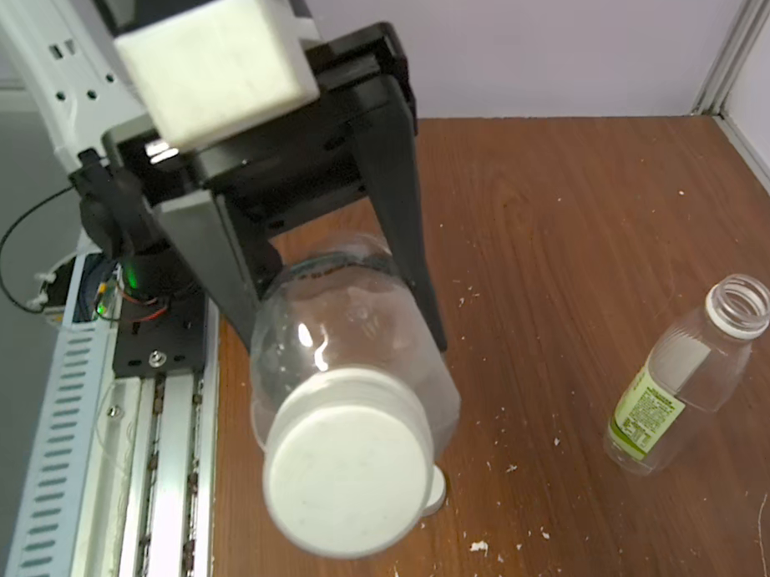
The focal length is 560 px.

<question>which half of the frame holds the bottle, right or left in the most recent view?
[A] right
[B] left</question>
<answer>[A]</answer>
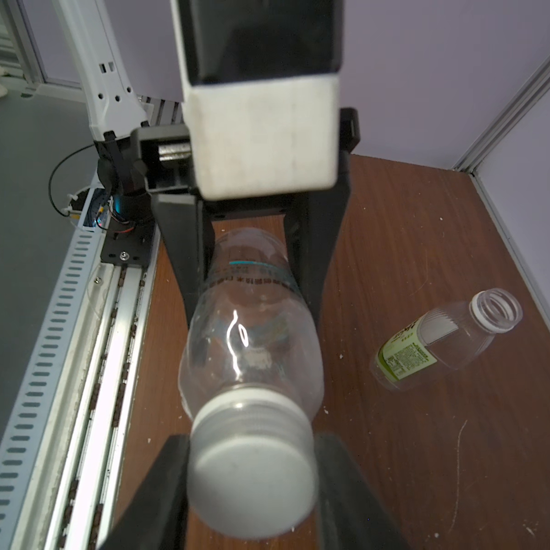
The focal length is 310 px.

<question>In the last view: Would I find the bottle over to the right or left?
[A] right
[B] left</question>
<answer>[A]</answer>
